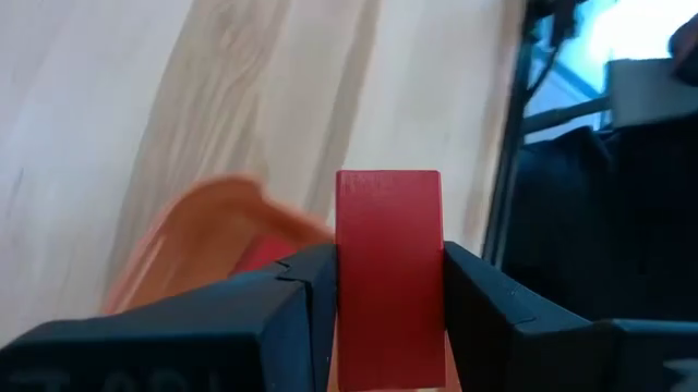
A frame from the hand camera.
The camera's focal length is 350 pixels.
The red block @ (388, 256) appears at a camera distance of 9.6 centimetres.
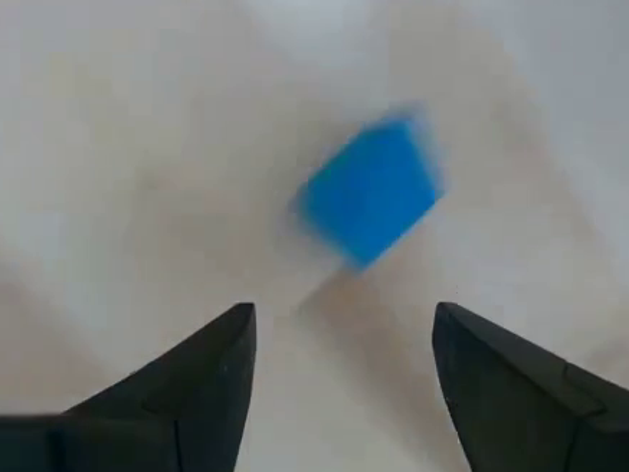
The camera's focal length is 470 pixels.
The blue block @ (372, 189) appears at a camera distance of 12.3 centimetres.
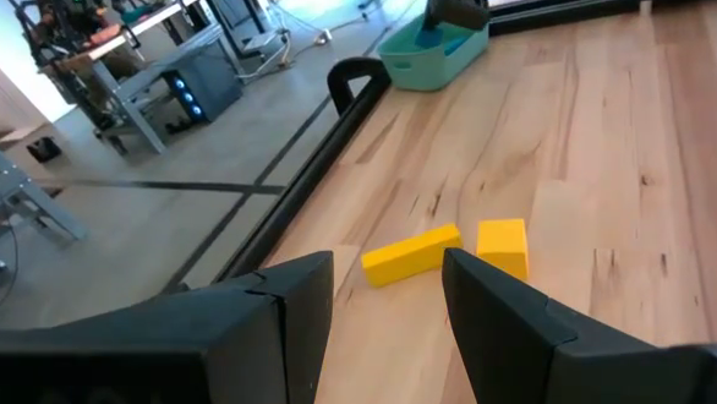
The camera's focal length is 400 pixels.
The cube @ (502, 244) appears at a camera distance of 26.3 centimetres.
